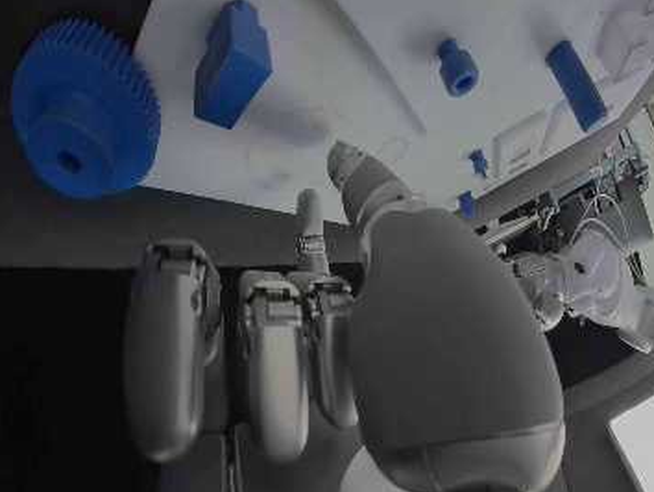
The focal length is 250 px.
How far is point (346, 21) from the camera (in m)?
0.07
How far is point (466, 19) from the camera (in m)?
0.07
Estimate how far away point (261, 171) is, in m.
0.13
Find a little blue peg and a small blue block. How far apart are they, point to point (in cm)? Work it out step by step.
Little blue peg: pixel (457, 69), depth: about 7.3 cm
Small blue block: pixel (230, 61), depth: about 4.6 cm
Difference across the image: about 6.4 cm
Depth difference = 7.3 - 4.6 = 2.7 cm
Distance = sqrt(difference across the image^2 + depth difference^2) = sqrt(6.4^2 + 2.7^2) = 6.9 cm
